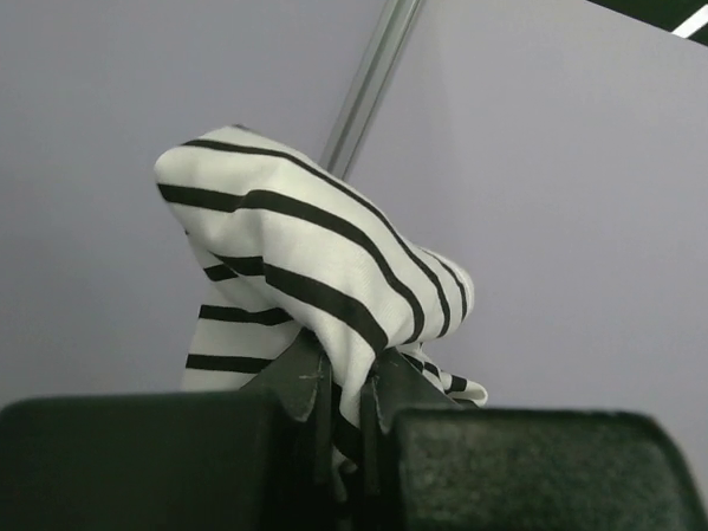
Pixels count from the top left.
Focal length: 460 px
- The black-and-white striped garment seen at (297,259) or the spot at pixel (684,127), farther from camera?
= spot at pixel (684,127)
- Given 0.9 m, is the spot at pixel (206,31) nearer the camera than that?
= Yes.
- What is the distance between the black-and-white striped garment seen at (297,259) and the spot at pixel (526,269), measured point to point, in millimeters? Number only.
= 458
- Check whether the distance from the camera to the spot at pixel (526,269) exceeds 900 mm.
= No.
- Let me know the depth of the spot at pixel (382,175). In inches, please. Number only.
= 21.9
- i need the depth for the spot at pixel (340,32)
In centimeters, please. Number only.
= 45.0
